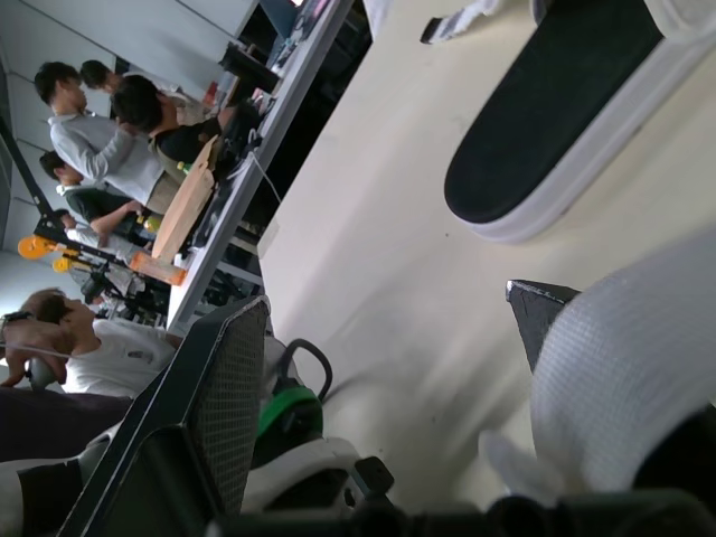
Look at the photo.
- depth to the surface at <160, 394> (millimetres): 66
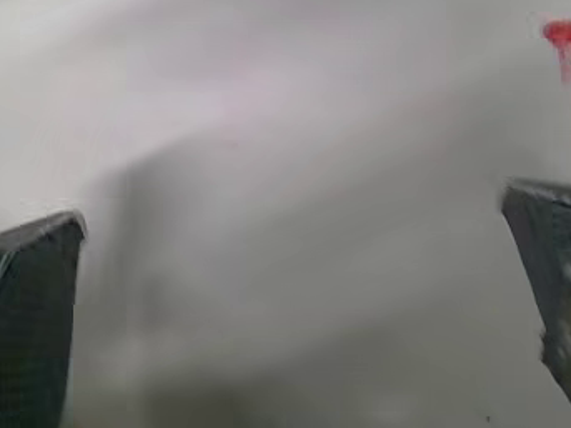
- depth to the surface at <550, 195> (millimetres): 91
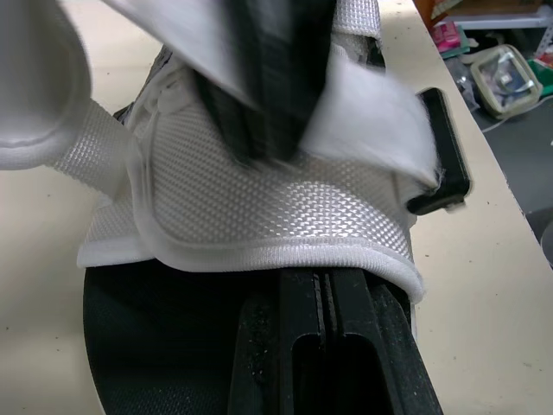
- depth to the surface at <328, 297> (millimetres): 65
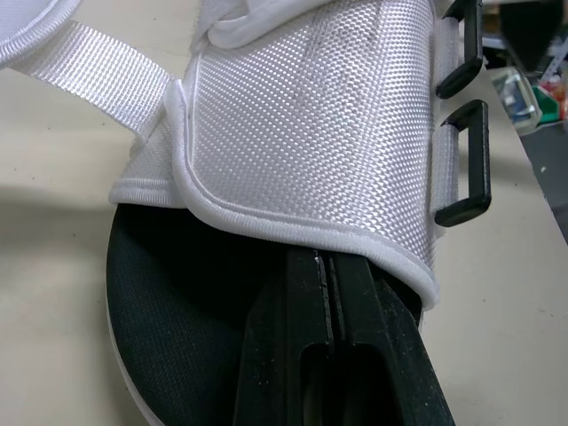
- depth to the surface at <155, 275> (millimetres): 100
